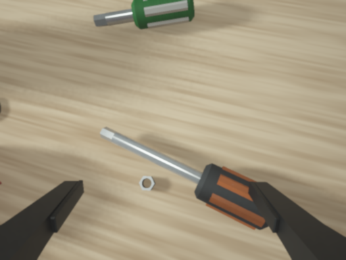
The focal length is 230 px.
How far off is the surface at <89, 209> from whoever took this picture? The camera is 164mm from the surface at <89, 209>.
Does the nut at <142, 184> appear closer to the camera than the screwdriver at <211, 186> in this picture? no
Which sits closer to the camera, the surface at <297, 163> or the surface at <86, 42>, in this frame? That's the surface at <297, 163>.
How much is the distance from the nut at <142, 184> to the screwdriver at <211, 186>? My estimate is 52mm.
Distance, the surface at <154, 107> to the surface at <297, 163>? Around 109mm, point to point.
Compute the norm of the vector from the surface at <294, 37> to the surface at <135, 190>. Looks like 166mm.
